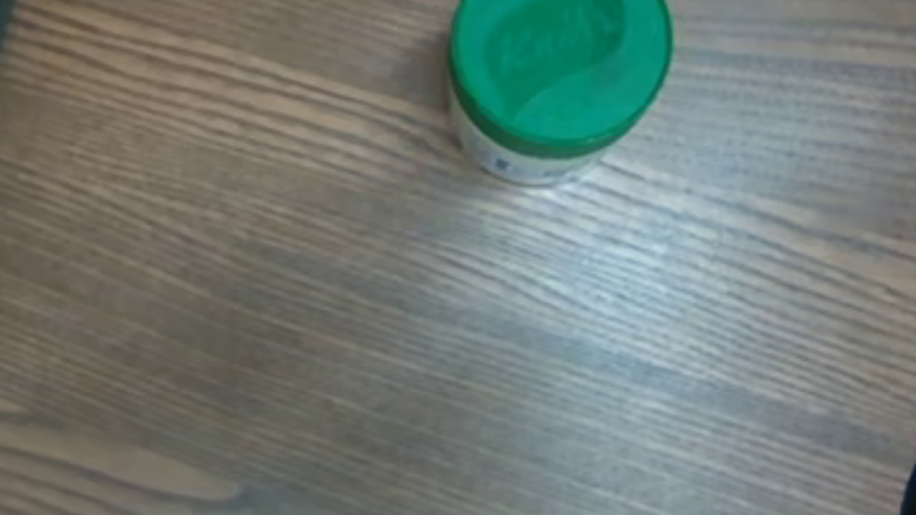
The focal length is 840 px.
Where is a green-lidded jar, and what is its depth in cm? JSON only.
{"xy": [560, 52], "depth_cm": 24.4}
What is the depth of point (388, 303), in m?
0.323
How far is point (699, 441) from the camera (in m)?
0.309
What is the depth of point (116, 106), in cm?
34.1
